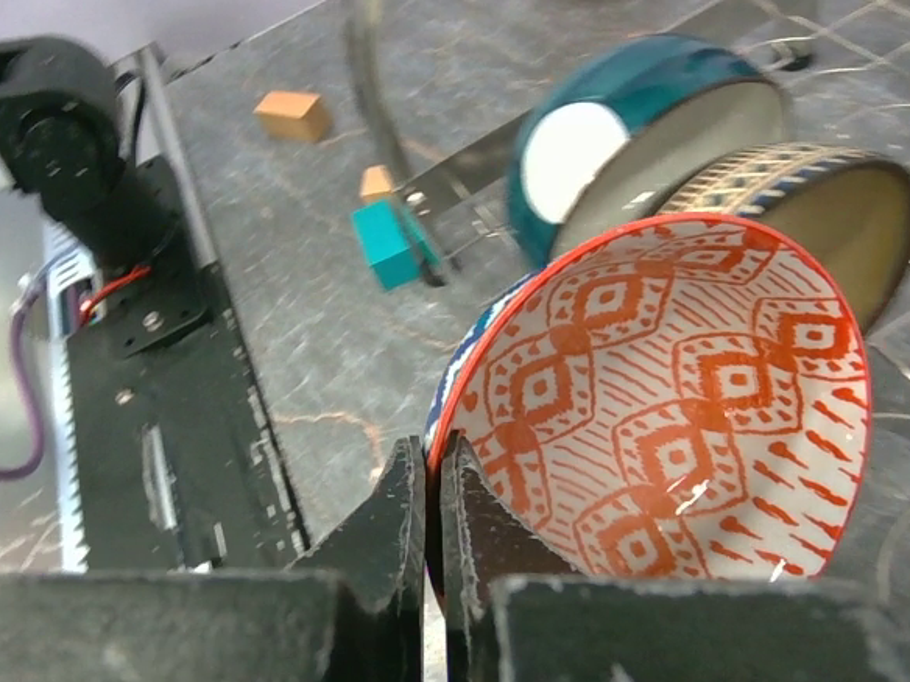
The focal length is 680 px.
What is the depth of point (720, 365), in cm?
17.2
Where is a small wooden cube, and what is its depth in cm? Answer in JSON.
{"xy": [293, 116], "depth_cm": 49.3}
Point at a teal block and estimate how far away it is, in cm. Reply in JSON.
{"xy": [390, 257], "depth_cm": 38.6}
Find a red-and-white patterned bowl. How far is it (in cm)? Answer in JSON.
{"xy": [655, 404], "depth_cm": 17.5}
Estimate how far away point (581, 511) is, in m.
0.17
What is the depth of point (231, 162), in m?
0.52
